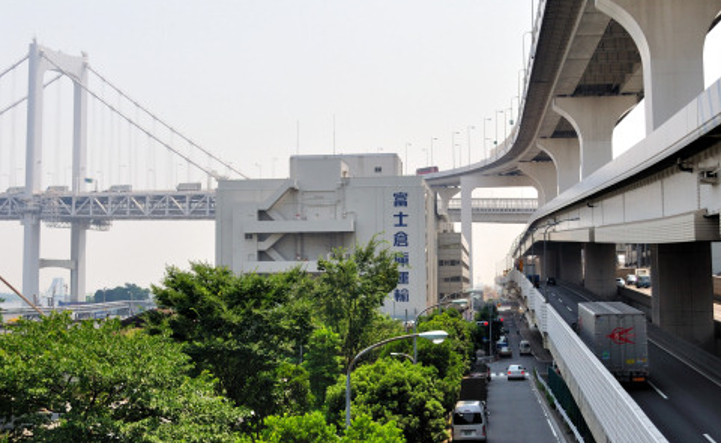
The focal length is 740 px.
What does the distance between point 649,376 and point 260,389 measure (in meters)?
15.9

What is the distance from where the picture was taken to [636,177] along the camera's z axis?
29392 millimetres

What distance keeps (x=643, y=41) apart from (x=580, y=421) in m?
15.9

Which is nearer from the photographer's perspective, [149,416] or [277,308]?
[149,416]

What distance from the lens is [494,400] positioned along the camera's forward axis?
4917 cm

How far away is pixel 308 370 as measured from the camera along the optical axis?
119 feet

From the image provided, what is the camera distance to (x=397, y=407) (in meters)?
25.4

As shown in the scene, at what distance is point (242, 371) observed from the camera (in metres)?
27.1

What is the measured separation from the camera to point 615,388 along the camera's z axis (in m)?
18.6

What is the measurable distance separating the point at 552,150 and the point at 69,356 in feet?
209

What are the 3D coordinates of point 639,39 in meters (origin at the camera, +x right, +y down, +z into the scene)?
(10.57, -6.90, 27.92)

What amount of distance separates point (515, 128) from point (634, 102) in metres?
19.6

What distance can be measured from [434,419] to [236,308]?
26.5 ft

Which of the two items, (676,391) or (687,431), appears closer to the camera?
(687,431)

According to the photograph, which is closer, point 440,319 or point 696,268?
point 696,268

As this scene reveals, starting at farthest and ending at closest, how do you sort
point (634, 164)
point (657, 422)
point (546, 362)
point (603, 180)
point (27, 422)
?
point (546, 362)
point (603, 180)
point (634, 164)
point (657, 422)
point (27, 422)

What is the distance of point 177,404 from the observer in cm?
1924

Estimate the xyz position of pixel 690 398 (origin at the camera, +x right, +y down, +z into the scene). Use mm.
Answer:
(11379, 6116, 25610)

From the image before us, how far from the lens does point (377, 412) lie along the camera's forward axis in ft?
81.7

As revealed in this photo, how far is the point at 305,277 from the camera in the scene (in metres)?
42.4

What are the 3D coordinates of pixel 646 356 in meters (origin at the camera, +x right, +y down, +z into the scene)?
(11.16, 5.27, 28.92)

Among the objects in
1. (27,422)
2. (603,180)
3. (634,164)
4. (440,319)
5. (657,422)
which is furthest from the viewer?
(440,319)

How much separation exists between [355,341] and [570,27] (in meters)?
20.6
